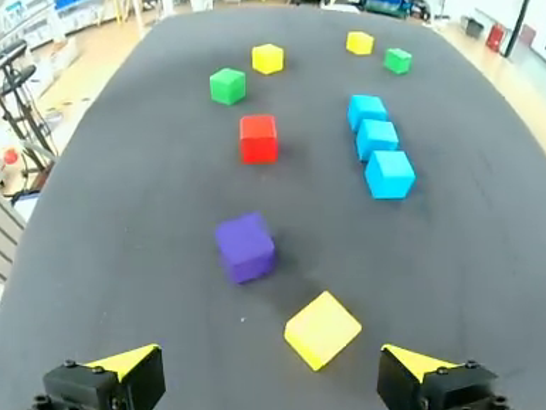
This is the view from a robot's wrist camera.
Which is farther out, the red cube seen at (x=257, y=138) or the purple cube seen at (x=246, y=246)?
It's the red cube.
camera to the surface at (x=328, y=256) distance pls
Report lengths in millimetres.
Estimated at 208mm.
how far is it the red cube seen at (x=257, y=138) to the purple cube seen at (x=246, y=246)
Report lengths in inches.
Looks like 4in.
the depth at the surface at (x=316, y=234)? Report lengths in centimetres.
The camera is 22cm from the surface at (x=316, y=234).
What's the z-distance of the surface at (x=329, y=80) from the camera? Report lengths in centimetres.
37cm or so.
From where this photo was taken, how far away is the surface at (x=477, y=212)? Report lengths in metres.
The depth is 0.24m.
